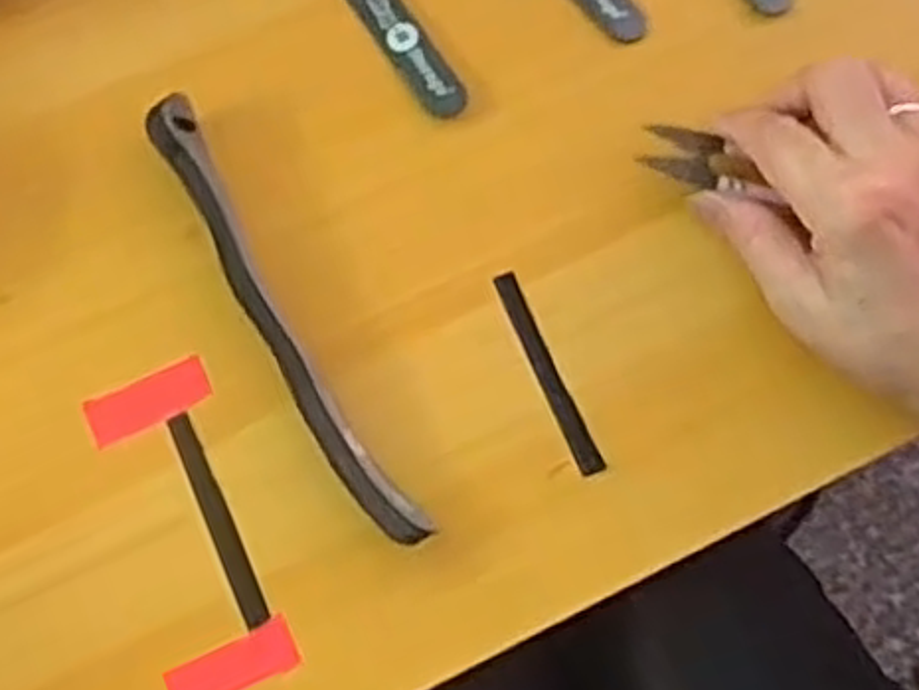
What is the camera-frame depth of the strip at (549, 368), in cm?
45.2
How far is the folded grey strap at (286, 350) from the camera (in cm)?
44.5
